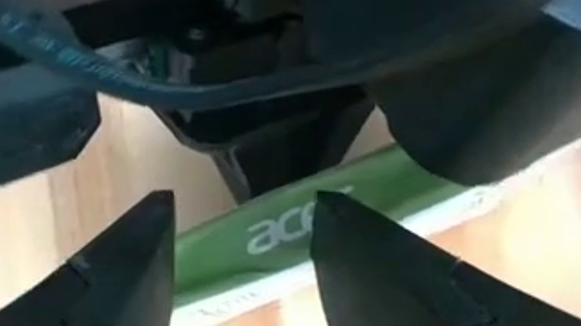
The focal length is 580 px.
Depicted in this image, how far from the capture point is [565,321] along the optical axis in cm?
6.9

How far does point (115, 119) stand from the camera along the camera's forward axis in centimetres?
19.5

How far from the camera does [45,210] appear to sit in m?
0.189

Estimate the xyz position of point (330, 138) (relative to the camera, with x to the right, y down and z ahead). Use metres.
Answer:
(0.010, -0.006, 0.153)

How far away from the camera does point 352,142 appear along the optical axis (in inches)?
6.56

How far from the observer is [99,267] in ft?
0.233

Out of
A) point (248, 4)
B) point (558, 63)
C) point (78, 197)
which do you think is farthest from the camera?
point (78, 197)

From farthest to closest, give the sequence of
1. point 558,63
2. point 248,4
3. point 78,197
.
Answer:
point 78,197
point 248,4
point 558,63

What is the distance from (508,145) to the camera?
3.31 inches

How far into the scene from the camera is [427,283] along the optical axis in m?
0.075

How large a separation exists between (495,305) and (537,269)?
0.129m

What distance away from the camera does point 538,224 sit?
192mm

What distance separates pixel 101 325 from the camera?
5.9 cm

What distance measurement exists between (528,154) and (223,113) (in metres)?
0.060

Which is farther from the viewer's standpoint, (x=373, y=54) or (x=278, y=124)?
(x=278, y=124)

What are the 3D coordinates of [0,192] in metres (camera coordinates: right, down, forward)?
(-0.100, 0.011, 0.190)

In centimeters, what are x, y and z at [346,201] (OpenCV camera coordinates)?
(0.9, 0.6, 10.3)

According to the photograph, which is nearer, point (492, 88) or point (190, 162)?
point (492, 88)

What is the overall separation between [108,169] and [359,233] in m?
0.125

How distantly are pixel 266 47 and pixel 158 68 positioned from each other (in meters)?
0.023

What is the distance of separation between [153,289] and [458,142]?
4.7 cm

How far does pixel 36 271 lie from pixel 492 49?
0.161 metres

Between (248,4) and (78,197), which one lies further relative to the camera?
(78,197)
